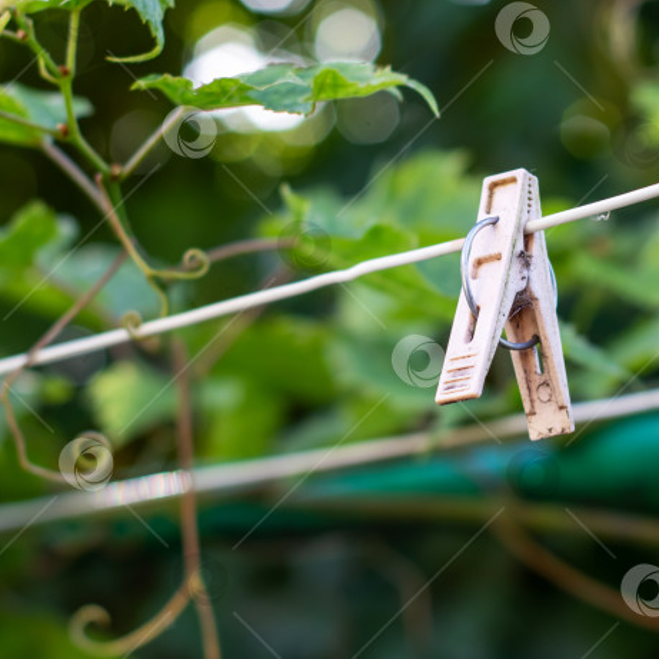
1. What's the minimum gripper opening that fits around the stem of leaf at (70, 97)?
0.3 centimeters
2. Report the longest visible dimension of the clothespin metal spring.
3.2 centimeters
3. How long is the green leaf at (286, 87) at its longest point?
8.1 centimeters
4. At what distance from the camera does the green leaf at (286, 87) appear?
49.8 centimeters
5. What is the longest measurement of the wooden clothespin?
6.9 centimeters
